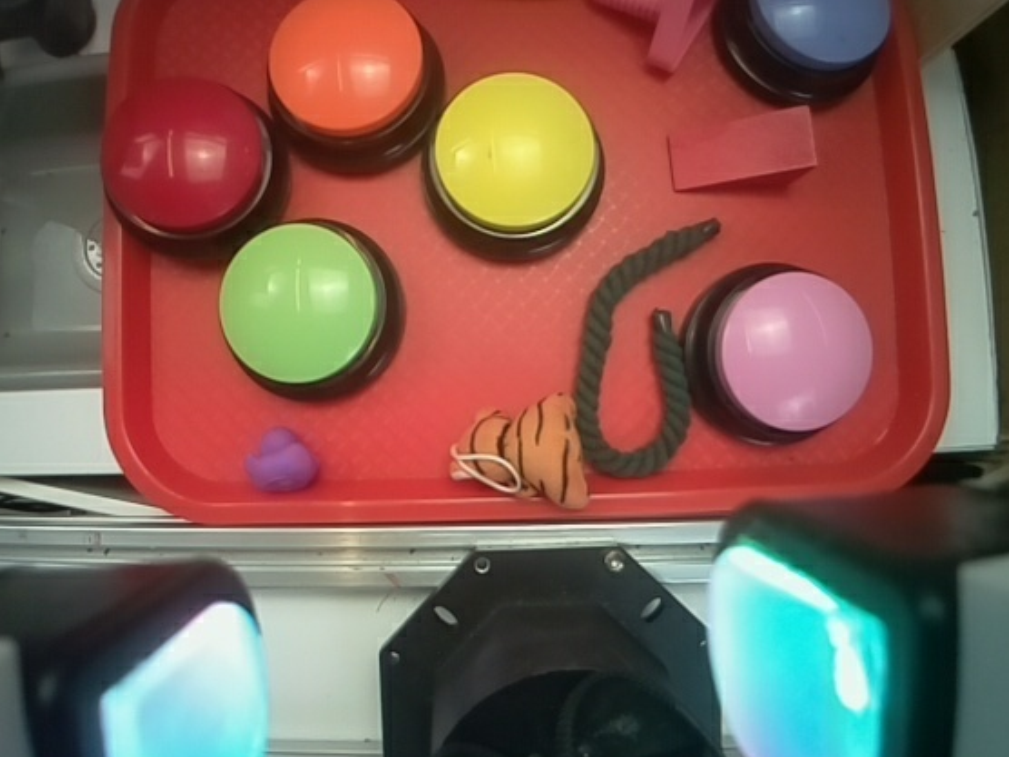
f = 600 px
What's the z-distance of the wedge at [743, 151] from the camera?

28.4 cm

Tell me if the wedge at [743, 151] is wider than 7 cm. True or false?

false

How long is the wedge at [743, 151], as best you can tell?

6.7 cm

